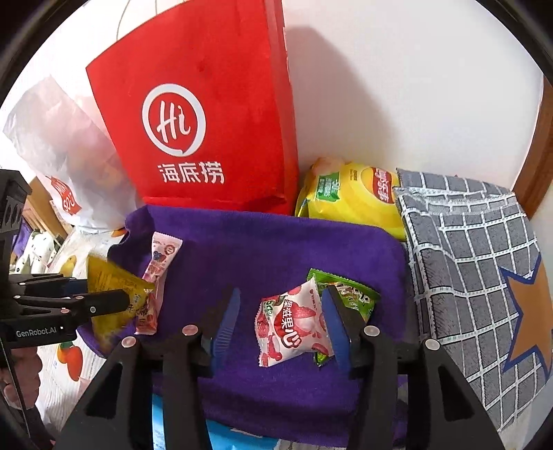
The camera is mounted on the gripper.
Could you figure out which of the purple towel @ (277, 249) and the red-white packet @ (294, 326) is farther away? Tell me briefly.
the purple towel
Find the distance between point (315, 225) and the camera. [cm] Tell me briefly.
Maybe 22.6 centimeters.
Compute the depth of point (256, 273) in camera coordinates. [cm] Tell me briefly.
Maybe 22.3 centimeters.
